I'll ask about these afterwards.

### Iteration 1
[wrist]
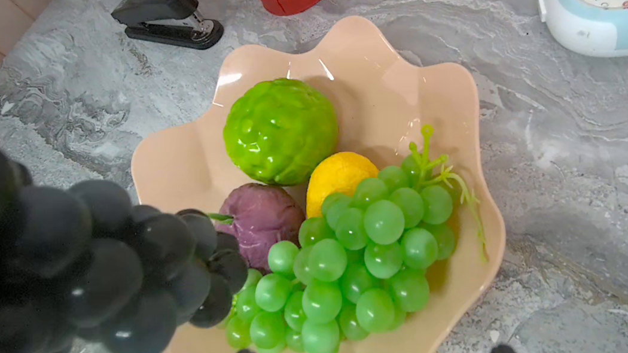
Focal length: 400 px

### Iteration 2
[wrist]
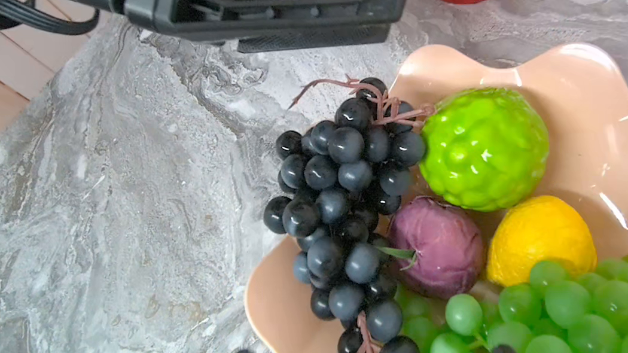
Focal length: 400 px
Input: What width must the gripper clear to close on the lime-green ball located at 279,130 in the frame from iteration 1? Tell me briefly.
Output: Around 6.8 centimeters across.
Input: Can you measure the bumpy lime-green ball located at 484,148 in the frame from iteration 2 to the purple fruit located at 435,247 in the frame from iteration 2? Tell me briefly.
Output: About 5.6 centimeters.
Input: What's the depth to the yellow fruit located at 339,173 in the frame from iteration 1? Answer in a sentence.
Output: Its depth is about 24.1 centimeters.
